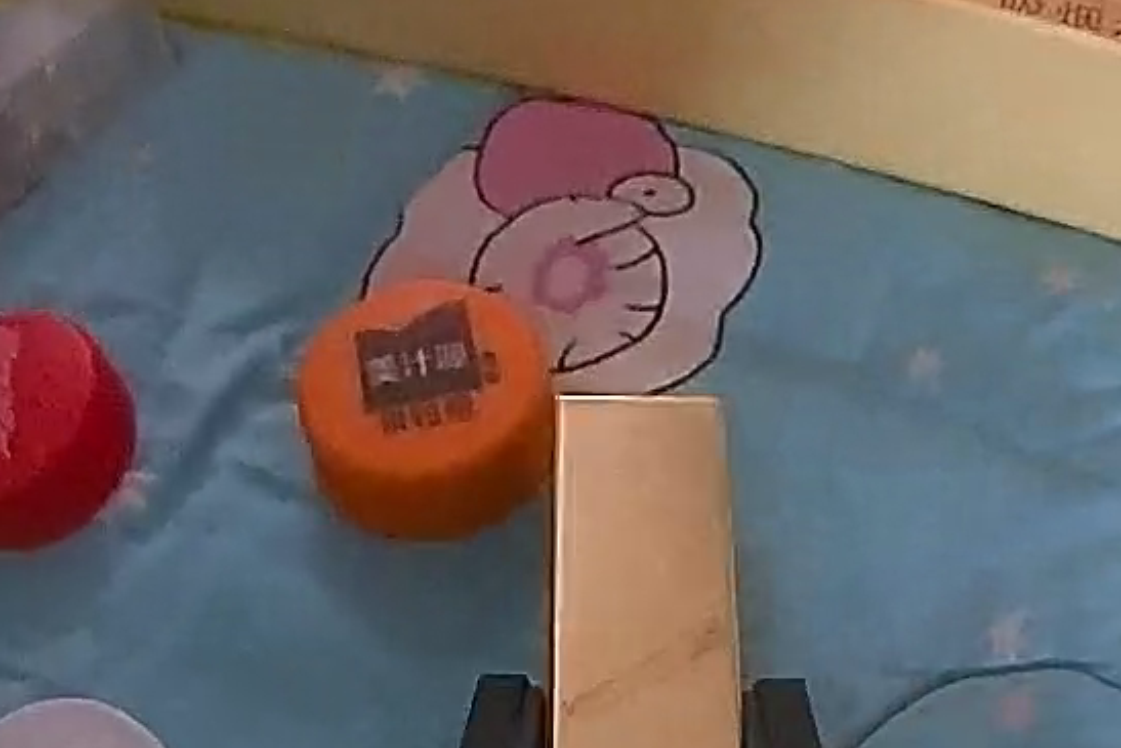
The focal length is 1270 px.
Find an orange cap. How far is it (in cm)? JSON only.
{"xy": [429, 402], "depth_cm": 14.1}
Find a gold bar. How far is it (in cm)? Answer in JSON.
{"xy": [646, 626], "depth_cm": 11.9}
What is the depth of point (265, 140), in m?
0.181
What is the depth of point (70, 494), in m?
0.142
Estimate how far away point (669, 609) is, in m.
0.121
